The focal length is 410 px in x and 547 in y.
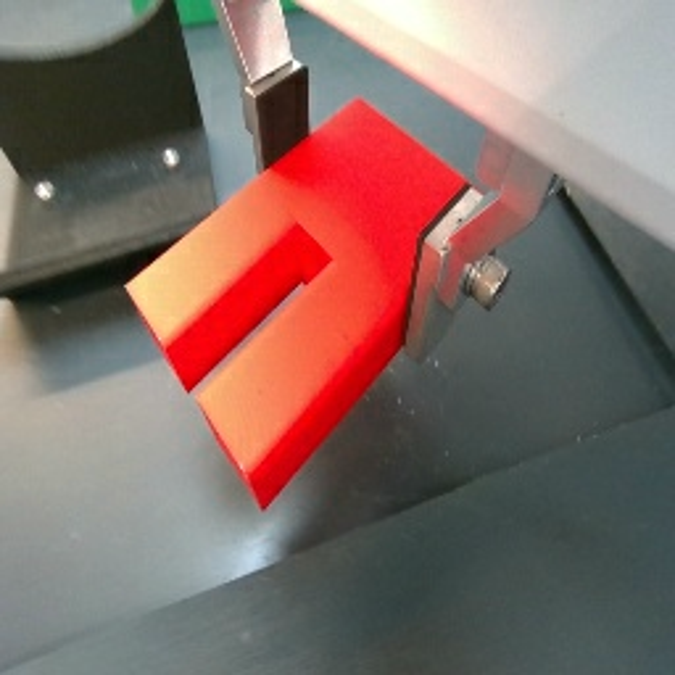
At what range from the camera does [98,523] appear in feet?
0.580

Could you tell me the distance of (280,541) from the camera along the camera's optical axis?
0.567ft

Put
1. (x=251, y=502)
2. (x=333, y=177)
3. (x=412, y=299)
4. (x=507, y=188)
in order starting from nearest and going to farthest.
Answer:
(x=507, y=188), (x=412, y=299), (x=333, y=177), (x=251, y=502)

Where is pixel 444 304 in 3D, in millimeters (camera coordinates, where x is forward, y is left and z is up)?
(127, -35, 8)

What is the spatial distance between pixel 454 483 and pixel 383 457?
3.2 centimetres

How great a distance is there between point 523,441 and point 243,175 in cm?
19.9

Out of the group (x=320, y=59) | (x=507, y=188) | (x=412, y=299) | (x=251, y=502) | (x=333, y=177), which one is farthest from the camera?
(x=320, y=59)

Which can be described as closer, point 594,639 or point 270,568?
point 594,639

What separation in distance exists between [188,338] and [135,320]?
4.21 inches

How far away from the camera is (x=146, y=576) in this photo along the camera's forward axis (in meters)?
0.168

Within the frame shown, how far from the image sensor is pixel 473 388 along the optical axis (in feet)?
0.656

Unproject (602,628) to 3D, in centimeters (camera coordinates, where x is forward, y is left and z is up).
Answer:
(10.8, -7.2, -5.8)

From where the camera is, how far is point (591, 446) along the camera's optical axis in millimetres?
173

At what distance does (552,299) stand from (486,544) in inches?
4.89

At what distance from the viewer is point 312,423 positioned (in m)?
0.117

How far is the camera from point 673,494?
141 millimetres

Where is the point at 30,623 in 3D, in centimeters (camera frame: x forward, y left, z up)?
(16.1, 11.8, -8.5)

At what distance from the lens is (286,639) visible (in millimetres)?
129

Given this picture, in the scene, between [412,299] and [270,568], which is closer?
[412,299]

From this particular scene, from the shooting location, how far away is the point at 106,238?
0.770 ft

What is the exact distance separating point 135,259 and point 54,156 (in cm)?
8.7

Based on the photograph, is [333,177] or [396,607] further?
[333,177]
